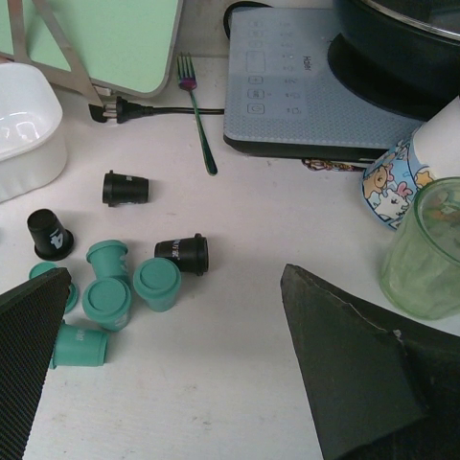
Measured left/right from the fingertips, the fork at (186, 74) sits 2 cm right.
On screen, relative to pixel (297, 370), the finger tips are higher.
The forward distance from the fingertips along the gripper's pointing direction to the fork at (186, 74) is 40 cm.
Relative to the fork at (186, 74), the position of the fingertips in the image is lower.
